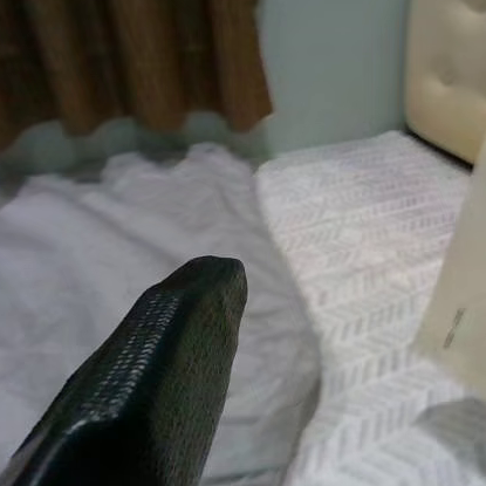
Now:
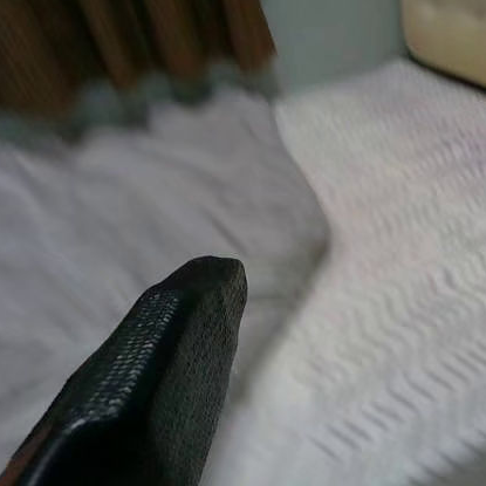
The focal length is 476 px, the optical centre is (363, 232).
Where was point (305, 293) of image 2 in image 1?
[291, 461]
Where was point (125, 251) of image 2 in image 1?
[47, 366]
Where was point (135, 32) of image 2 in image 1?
[102, 73]
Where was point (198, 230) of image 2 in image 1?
hidden
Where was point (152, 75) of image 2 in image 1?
[117, 123]
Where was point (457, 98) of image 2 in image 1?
[465, 187]
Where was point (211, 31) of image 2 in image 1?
[193, 81]
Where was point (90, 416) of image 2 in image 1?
on the gripper
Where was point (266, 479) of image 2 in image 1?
out of view
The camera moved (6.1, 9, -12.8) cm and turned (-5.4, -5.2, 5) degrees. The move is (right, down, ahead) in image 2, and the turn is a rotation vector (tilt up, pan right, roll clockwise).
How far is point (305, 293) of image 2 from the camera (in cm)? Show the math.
Match in image 1: (291, 461)
Lens distortion: small
Corrected for the turn = (291, 461) rotated by (5.4, 5.2, -5) degrees = (354, 410)
Shift in y = 410 - 293 = 117 px
Pixels from centre = 410 - 232 = 178 px
Depth = (focal length × move down - pixels from centre × move ahead) / shift = (476 × 9 - 178 × (-12.8)) / 117 = (4284 - (-2278.4)) / 117 = 6562.4 / 117 = 56.1 cm
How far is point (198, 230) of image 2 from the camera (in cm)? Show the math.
Match in image 1: hidden, so can't triangulate
Estimated depth ≈ 66.5 cm
